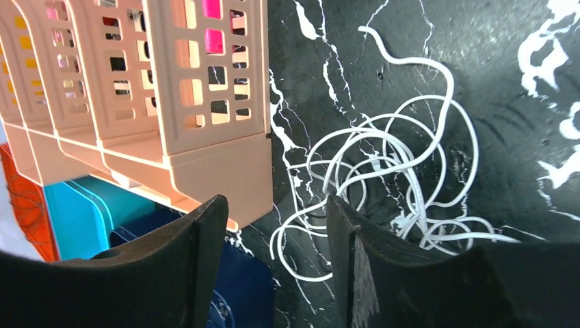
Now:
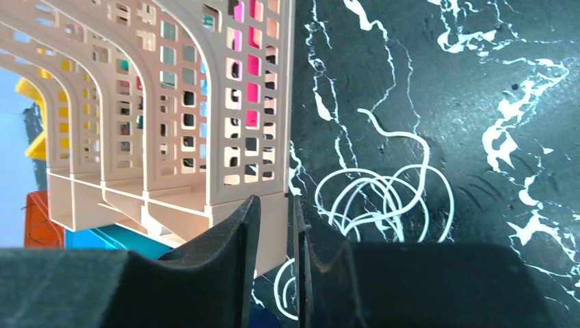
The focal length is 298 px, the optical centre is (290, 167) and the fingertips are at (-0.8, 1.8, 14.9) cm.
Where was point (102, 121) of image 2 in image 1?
[37, 57]
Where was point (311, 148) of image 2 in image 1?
[294, 77]
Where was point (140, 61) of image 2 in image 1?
out of view
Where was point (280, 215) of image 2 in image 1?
[263, 159]
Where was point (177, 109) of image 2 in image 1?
[124, 34]
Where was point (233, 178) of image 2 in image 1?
[197, 120]
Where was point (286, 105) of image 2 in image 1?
[260, 22]
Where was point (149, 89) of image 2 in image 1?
[77, 7]
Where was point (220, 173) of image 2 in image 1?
[177, 114]
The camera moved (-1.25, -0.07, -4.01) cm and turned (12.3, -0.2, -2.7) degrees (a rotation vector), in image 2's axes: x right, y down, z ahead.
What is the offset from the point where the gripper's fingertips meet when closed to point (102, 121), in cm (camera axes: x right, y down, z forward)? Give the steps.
Match in image 1: (37, 57)
Lens distortion: small
With the camera's turn undone = (37, 57) rotated by (-12.3, 0.2, 2.7) degrees = (57, 115)
Disparity in x = 57 - 102 = -45 px
Pixels from centre = 57 - 290 = -233 px
Depth = (focal length * move right - pixels from centre * move ahead) / disparity = (298 * (-1.25) - (-233) * (-4.01)) / (-45) = (-372.5 - 934.33) / (-45) = -1306.83 / (-45) = 29.0 cm
Right of the camera ~ -18.5 cm
Down from the camera ~ -4.5 cm
From the fingertips = (right, down, depth) - fingertips = (-18.5, -4.5, 29.0) - (-0.8, 1.8, 14.9) = (-17.7, -6.3, 14.1) cm
Between the fingers? no
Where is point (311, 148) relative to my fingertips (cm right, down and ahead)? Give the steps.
Match in image 1: (294, 77)
Lens distortion: small
With the camera's turn undone = (294, 77) rotated by (-12.3, 0.2, 2.7) degrees = (297, 144)
Disparity in x = 297 - 311 = -14 px
Pixels from centre = 297 - 290 = 7 px
Depth = (focal length * move right - pixels from centre * move ahead) / disparity = (298 * (-1.25) - 7 * (-4.01)) / (-14) = (-372.5 - (-28.07)) / (-14) = -344.43 / (-14) = 24.6 cm
Right of the camera = (x - centre x) * depth / focal length = (311 - 290) * 24.6 / 298 = 1.7 cm
Down from the camera = (y - centre y) * depth / focal length = (148 - 167) * 24.6 / 298 = -1.6 cm
From the fingertips = (right, down, depth) - fingertips = (1.7, -1.6, 24.6) - (-0.8, 1.8, 14.9) = (2.5, -3.4, 9.7) cm
Between the fingers? no
